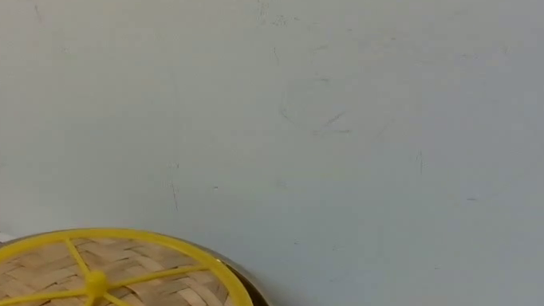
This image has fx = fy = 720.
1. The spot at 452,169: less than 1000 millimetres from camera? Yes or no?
Yes.
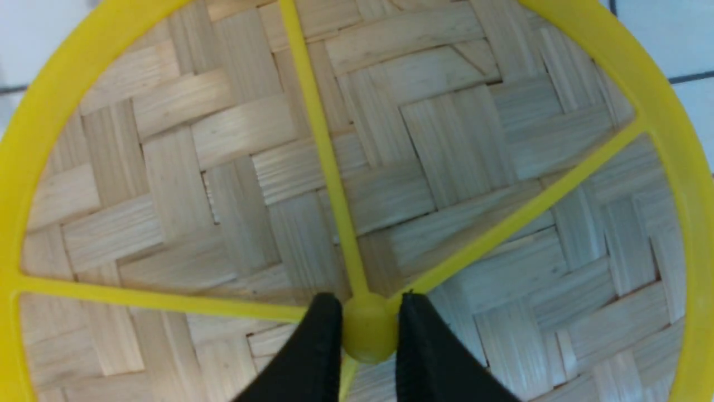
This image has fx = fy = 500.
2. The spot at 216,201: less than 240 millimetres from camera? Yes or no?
Yes.
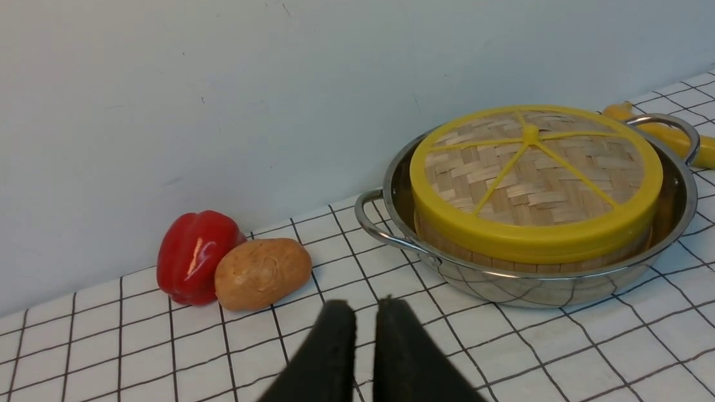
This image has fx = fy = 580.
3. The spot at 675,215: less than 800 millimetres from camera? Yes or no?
Yes.
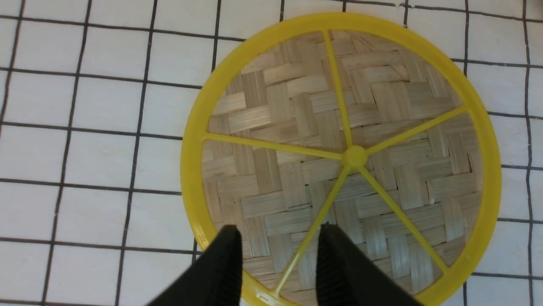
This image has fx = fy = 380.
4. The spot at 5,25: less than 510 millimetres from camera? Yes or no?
Yes.
